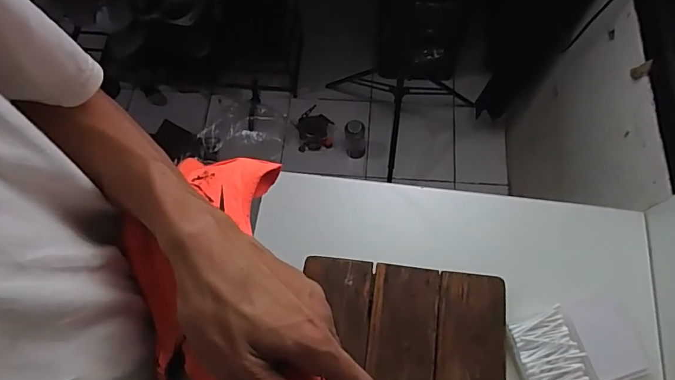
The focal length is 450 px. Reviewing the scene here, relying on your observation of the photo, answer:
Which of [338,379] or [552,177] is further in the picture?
[552,177]

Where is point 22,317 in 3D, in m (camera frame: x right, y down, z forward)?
(-0.147, 0.059, 0.214)

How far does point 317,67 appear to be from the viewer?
163.8 cm

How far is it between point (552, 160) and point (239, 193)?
0.99m

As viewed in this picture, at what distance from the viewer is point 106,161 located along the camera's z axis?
0.30 m

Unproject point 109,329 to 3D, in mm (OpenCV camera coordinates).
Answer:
(-137, 83, 274)

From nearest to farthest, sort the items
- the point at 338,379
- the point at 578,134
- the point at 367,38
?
the point at 338,379, the point at 578,134, the point at 367,38

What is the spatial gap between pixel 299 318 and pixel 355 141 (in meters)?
1.21

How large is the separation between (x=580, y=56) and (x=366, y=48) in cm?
70.2

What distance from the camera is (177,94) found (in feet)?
5.58

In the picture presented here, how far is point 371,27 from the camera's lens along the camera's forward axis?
4.754 ft

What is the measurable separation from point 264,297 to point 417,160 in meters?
1.33

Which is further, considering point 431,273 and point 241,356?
point 431,273

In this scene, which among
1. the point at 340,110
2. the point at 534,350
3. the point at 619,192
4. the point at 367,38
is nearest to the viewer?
the point at 534,350

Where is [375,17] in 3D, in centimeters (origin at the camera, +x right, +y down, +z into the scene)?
(12.3, -55.1, 140.4)

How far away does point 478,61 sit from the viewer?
148.1 cm

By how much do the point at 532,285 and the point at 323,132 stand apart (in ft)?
3.28

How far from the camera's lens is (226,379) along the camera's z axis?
0.826 ft

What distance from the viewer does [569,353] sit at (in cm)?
59.7

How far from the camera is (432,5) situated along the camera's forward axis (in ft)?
4.26

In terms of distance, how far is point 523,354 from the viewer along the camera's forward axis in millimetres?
604

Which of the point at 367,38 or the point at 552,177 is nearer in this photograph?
the point at 552,177

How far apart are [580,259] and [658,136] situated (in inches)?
10.14
